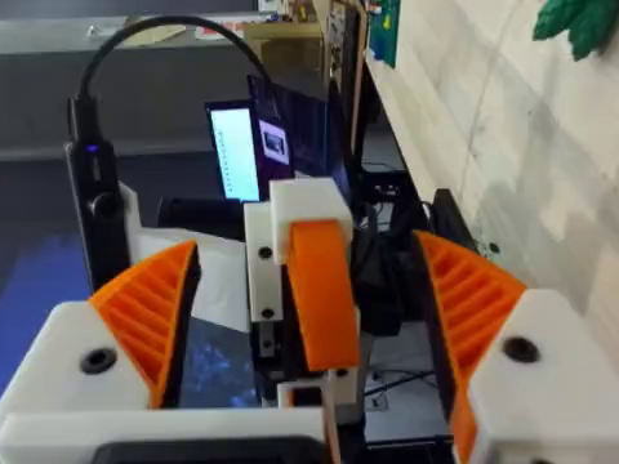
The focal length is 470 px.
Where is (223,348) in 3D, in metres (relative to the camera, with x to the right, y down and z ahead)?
(-0.443, 0.601, 2.423)

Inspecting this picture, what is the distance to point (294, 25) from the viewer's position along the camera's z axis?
2380 millimetres

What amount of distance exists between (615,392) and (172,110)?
3.443 metres

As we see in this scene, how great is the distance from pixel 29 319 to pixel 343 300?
8.067 feet

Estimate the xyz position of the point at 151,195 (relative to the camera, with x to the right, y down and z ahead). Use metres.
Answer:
(-1.059, -0.247, 3.122)

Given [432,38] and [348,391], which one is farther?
[432,38]

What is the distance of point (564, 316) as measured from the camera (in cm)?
16.5

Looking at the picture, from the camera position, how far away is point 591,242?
27.6cm

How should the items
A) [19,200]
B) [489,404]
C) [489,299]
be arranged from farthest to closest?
[19,200], [489,299], [489,404]

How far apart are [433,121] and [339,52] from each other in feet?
3.865

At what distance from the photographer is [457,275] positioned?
18.2cm

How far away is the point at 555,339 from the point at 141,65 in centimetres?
337.5

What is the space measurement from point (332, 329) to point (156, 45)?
130.17 inches

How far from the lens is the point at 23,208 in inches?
107.02

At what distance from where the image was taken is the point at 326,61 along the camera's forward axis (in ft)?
6.905

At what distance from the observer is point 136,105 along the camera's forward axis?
323.6 centimetres

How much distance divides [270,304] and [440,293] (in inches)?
4.84

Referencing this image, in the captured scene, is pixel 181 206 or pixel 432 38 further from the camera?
pixel 432 38

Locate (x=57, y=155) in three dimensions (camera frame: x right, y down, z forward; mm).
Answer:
(-1684, -513, 3088)

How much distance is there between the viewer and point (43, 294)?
2307 mm

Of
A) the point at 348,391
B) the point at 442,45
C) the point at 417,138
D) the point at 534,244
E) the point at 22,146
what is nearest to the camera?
the point at 348,391

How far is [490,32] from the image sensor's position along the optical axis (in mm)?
379

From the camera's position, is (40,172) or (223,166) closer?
(223,166)
